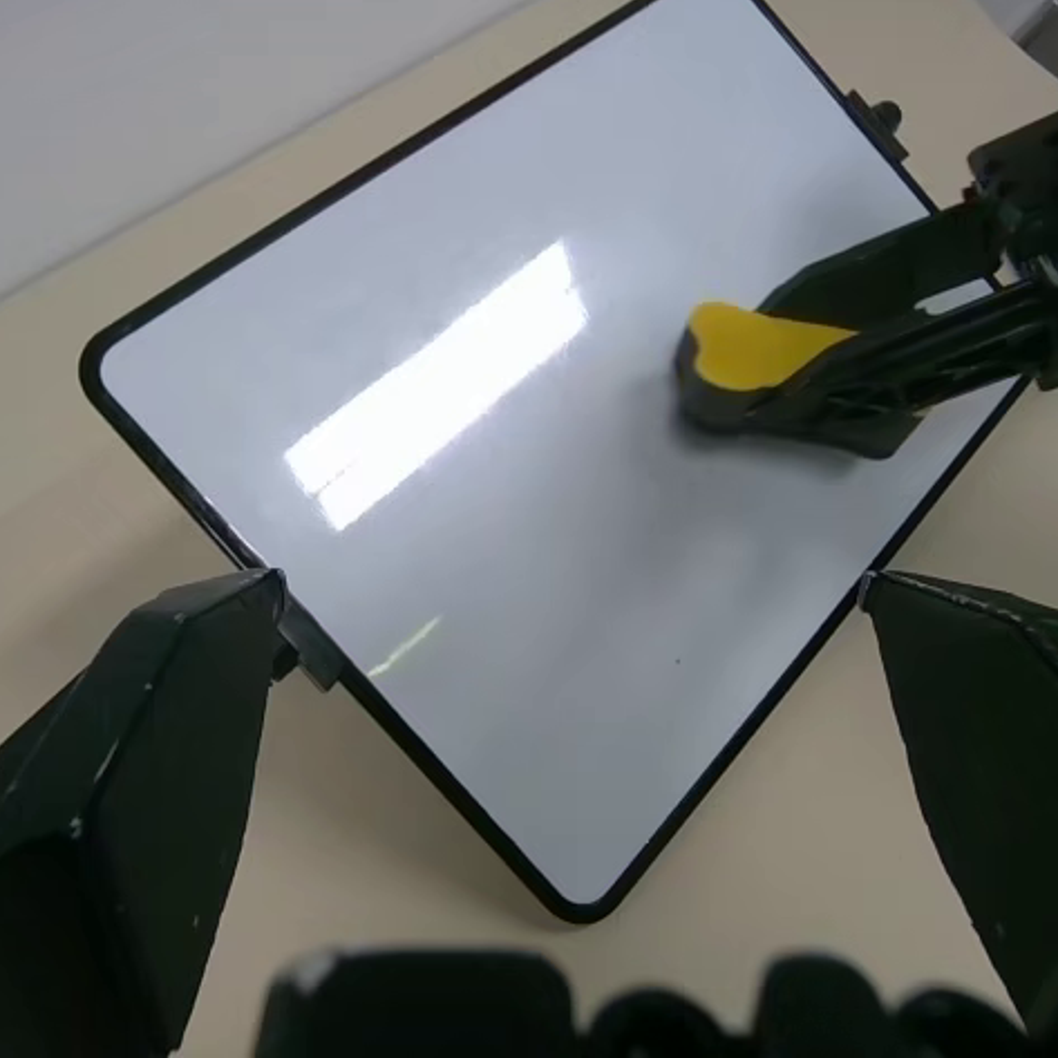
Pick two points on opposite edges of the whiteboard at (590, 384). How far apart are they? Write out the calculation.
Actual size: about 19.3 cm
Endpoints: (390, 161), (817, 637)
Size in pixels = sqrt((817 - 390)^2 + (637 - 161)^2) = 639 px
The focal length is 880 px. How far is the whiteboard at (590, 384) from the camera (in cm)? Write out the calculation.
Depth = focal length * actual size / size in pixels = 880 * 19.3 / 639 = 26.6 cm
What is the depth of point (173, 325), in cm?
23.0
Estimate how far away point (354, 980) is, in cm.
4.8
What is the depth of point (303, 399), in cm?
23.6
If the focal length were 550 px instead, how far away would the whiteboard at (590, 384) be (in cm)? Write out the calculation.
Depth = focal length * actual size / size in pixels = 550 * 19.3 / 639 = 16.6 cm
